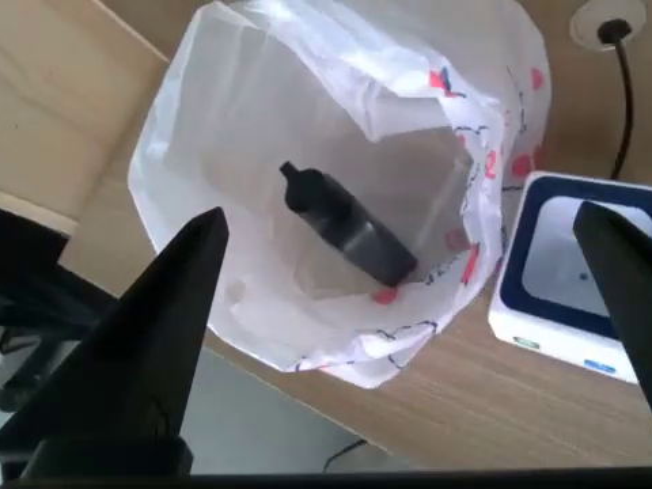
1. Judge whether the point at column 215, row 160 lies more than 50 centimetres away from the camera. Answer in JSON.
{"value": false}
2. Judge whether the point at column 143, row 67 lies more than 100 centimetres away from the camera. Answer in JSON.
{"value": false}
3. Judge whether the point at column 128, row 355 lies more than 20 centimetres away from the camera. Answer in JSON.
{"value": false}
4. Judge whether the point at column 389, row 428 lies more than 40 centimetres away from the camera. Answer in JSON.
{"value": false}
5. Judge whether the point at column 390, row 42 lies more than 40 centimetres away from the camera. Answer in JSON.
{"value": false}
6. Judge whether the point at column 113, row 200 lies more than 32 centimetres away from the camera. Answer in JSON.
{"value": true}
